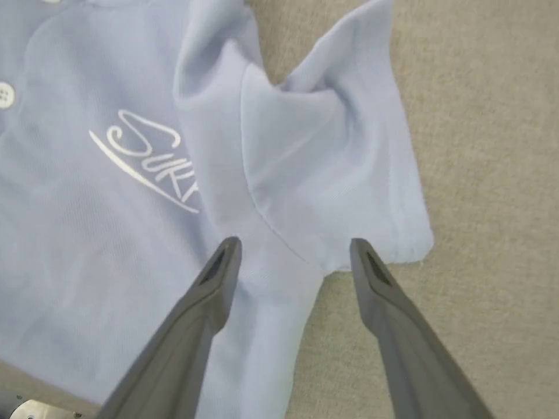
1. Depth estimate for point x=4, y=404, please. (in cm)
It's 13.9 centimetres away.
2. the depth at the white script logo at x=148, y=165? (in cm)
Looks like 14.4 centimetres.
3. Looking at this photo, what's the depth of point x=135, y=223? (in cm)
Point x=135, y=223 sits about 14.2 centimetres away.
